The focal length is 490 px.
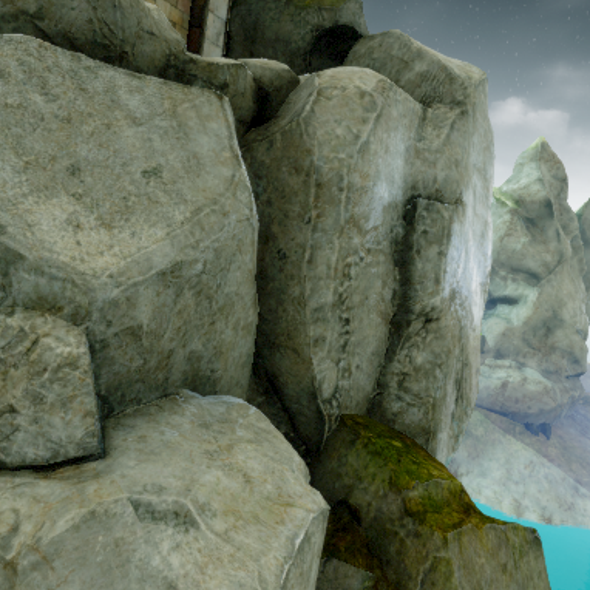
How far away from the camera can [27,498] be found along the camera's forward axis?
4532mm

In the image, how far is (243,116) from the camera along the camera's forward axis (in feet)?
30.2

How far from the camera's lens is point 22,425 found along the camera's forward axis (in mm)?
4684

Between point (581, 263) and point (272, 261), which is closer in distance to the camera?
point (272, 261)

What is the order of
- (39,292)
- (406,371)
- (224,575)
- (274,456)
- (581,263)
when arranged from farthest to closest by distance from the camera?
(581,263) > (406,371) > (274,456) > (39,292) > (224,575)

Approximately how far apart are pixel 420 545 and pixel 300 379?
3332 mm

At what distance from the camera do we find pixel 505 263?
53864 mm

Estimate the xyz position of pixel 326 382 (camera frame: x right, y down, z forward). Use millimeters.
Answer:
(605, 1611, 9147)

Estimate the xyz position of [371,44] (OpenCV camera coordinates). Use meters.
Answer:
(2.07, -6.70, 13.05)

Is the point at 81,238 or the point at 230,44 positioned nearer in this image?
the point at 81,238

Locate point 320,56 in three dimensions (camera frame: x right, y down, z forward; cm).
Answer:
(79, -712, 1463)

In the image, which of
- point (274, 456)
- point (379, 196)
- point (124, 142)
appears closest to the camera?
point (274, 456)

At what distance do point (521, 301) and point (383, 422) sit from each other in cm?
4690

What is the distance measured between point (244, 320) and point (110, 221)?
265 cm

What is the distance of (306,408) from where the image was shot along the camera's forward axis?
9220 mm

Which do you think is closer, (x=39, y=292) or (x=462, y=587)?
(x=39, y=292)

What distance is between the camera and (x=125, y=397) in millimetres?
5957

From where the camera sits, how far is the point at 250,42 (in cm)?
1417

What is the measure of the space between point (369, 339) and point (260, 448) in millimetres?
4562

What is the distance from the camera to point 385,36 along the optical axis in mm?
12841

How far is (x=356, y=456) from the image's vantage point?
880cm

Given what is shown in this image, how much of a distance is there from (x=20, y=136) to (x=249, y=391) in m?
5.45

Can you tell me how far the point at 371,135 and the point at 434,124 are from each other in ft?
11.6
